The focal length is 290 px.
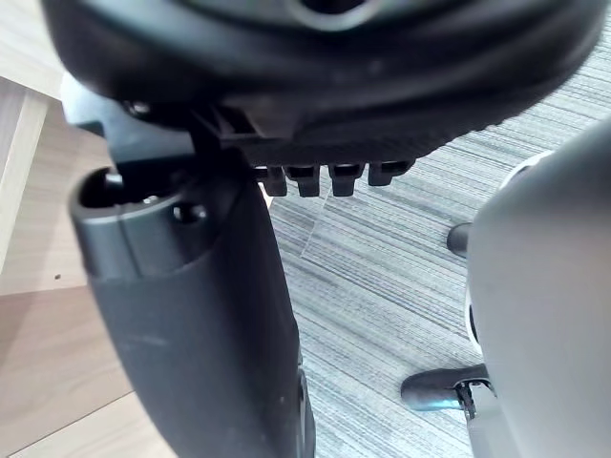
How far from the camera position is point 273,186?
0.115 metres

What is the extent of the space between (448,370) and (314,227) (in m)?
0.382

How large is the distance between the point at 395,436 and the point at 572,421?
0.586 m

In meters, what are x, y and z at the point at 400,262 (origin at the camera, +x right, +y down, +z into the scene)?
(0.178, 0.061, 0.576)

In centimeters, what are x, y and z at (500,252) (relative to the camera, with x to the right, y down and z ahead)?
(9.2, 1.0, 14.0)

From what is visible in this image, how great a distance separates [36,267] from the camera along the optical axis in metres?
0.581

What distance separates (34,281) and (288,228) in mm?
536

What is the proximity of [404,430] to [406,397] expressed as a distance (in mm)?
73

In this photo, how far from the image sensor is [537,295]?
0.120 meters

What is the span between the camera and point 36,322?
1.702 ft

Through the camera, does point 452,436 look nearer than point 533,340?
No

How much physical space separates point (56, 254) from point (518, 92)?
0.812 metres

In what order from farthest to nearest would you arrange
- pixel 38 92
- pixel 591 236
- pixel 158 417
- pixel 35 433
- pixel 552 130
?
pixel 552 130 > pixel 35 433 > pixel 38 92 > pixel 591 236 > pixel 158 417

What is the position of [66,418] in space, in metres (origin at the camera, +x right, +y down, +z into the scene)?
(-0.348, 0.264, 0.397)

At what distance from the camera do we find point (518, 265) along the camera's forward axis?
129 millimetres

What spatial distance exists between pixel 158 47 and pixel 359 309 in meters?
0.603

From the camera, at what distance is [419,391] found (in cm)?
54.9

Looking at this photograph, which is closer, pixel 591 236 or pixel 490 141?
pixel 591 236

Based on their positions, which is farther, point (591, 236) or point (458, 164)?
point (458, 164)

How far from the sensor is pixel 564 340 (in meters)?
0.107

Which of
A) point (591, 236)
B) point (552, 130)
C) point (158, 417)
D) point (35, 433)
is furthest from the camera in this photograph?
point (552, 130)

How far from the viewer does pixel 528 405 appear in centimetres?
12.5

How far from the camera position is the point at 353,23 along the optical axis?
3.8 centimetres
